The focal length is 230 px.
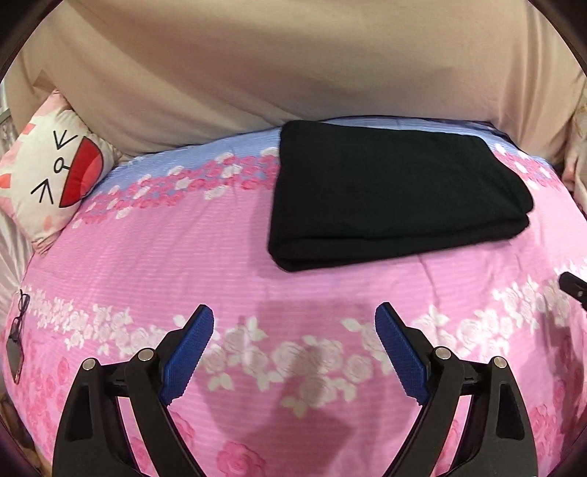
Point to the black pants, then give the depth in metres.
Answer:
[393,198], 0.183 metres

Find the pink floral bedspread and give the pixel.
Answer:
(183, 257)

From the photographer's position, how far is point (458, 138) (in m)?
0.23

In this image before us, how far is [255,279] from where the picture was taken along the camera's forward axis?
7.84 inches

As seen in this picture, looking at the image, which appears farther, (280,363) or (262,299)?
(262,299)

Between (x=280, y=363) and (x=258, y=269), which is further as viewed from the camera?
(x=258, y=269)

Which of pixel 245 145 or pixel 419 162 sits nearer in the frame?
pixel 419 162

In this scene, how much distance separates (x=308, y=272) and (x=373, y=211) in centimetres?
7.5

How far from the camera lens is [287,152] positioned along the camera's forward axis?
0.814ft

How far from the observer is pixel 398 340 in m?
0.08

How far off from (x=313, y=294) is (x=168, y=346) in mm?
127

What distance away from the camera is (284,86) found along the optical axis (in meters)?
0.30

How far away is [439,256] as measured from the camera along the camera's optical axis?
186 mm

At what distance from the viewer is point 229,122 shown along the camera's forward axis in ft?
1.28

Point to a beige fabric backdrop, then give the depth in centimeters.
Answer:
(294, 73), 27.3 centimeters

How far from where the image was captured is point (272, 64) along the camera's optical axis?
256mm

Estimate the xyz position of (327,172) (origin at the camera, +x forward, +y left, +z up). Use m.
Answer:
(0.209, -0.032, 0.071)

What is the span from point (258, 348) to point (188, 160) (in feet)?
1.30

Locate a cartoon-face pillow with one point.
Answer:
(55, 173)

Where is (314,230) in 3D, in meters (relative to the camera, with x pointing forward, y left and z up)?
(0.177, -0.016, 0.013)

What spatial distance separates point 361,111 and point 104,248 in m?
0.50
